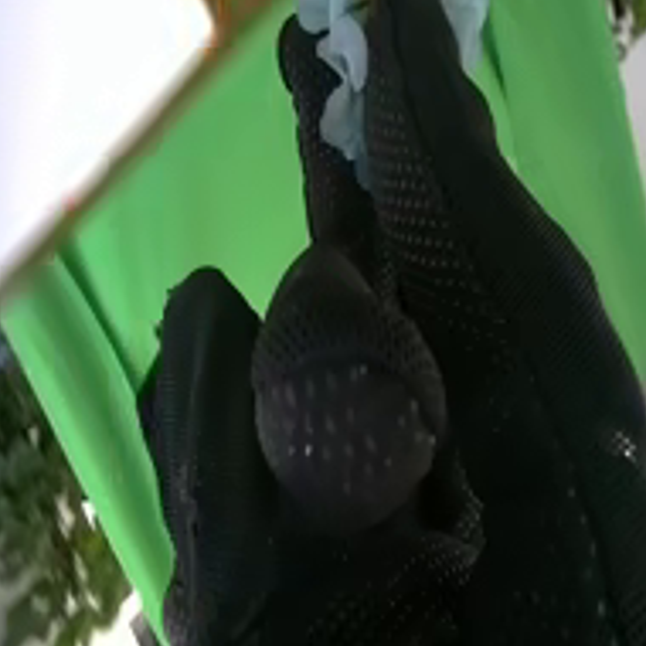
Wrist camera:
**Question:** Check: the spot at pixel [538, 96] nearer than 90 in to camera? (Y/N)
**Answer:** Y

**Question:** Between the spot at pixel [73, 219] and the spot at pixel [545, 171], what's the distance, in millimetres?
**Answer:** Approximately 1327 mm.

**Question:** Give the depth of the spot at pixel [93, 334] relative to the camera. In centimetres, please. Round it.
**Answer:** Around 131 cm.

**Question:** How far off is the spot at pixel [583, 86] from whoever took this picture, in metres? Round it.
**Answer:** Depth: 1.17 m.

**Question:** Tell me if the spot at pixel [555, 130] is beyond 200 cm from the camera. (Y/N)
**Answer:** N

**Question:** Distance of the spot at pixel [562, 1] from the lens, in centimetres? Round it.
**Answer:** The spot at pixel [562, 1] sits about 115 cm away.

